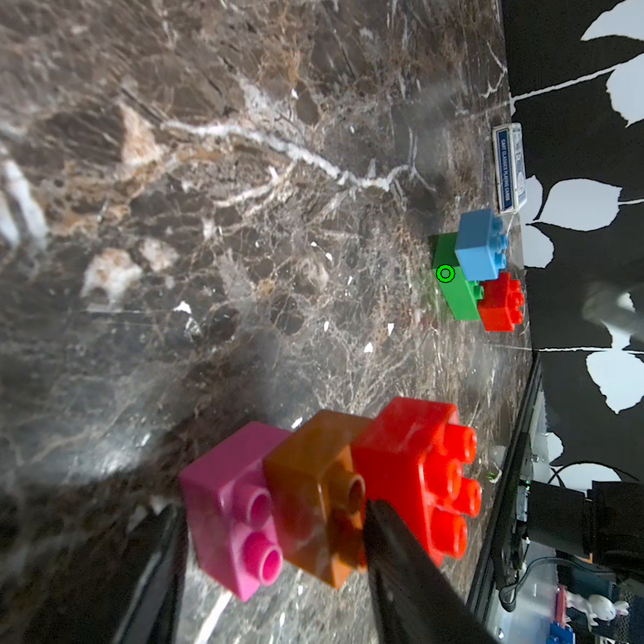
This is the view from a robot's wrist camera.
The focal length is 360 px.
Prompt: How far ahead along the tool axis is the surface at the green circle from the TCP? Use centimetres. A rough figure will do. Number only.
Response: 18

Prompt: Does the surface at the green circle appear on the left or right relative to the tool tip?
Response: right

